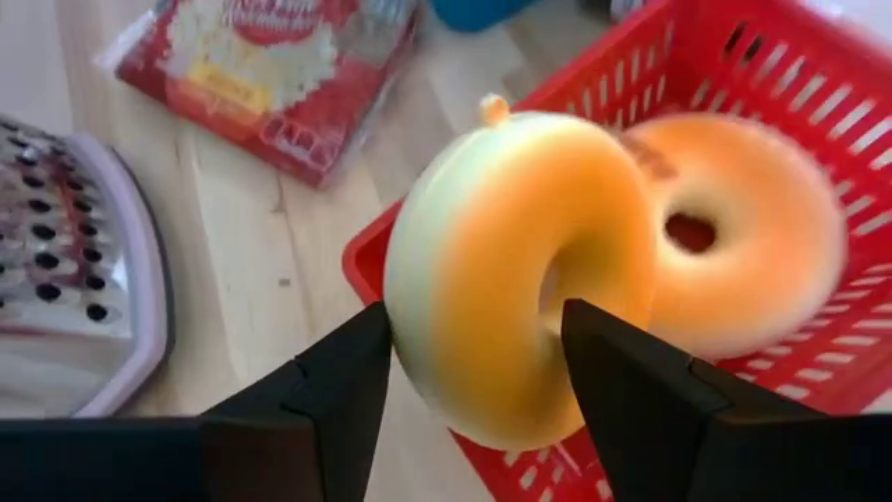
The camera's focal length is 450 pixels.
Q: fingers -> the orange doughnut near (732, 251): lateral, vertical, depth?
[1] left: 7.6 cm / up: 0.7 cm / forward: 2.9 cm
[2] right: 7.6 cm / up: 0.7 cm / forward: 2.9 cm
A: 2
Q: The grater near (70, 265) — how far ahead of the fingertips along the approach axis?
[1] 22.8 cm
[2] 6.4 cm
[3] 42.8 cm
[4] 12.1 cm
A: 2
Q: how far left-right is the grater near (70, 265) relative to the hand
[1] left: 15.7 cm
[2] right: 15.7 cm
A: 1
